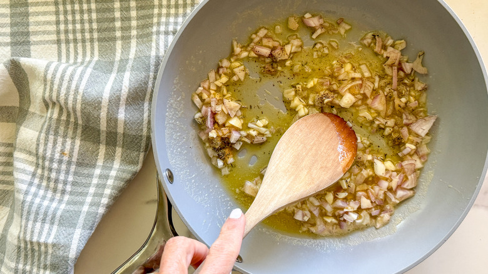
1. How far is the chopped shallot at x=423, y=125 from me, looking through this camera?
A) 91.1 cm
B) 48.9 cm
B
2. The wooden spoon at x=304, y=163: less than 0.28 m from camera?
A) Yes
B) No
B
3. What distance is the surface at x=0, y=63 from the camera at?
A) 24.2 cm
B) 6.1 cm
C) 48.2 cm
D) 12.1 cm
C
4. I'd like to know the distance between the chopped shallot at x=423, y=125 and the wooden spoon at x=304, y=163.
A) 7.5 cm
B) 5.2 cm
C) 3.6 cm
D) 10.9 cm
D
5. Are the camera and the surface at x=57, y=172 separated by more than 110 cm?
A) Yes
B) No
B
